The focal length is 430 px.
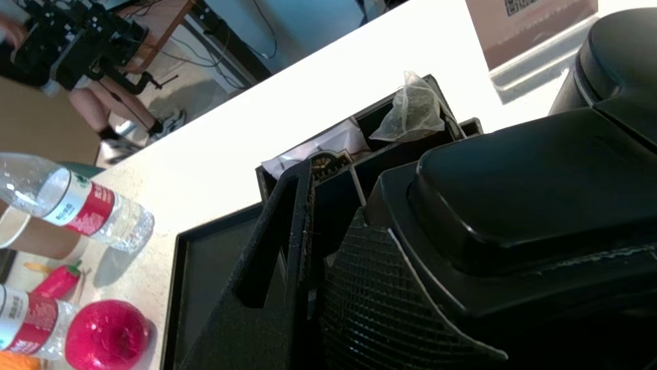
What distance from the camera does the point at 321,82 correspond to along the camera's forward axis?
0.559m

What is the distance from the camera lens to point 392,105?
1.139 ft

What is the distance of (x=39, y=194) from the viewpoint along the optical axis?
1.526 feet

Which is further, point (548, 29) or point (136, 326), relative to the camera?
point (136, 326)

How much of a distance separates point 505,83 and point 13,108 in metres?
2.622

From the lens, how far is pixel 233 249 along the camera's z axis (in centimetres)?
47.4

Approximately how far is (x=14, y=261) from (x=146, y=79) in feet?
2.022

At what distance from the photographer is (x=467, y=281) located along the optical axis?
0.225 ft

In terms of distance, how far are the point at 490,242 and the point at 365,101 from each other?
1.470 feet

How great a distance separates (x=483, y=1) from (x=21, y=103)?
2.637 meters

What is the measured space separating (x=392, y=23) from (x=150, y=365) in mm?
495

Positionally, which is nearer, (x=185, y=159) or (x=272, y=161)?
(x=272, y=161)

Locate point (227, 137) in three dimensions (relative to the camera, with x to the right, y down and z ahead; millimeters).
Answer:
(-140, -65, 598)

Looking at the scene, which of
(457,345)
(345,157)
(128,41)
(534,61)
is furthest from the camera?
(128,41)

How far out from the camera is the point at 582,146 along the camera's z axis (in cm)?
8.1

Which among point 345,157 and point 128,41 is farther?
point 128,41

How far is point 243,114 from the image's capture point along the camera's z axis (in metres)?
0.608

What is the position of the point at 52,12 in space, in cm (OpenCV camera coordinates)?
(-76.4, -47.9, 120.2)

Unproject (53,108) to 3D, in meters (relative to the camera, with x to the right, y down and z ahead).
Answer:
(-1.536, -0.424, 2.410)

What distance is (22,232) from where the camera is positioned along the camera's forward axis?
56.1 centimetres

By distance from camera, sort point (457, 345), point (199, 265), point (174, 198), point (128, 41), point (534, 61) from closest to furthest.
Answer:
point (457, 345) → point (534, 61) → point (199, 265) → point (174, 198) → point (128, 41)

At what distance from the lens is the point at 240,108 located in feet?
2.038

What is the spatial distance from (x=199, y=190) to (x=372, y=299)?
0.513m
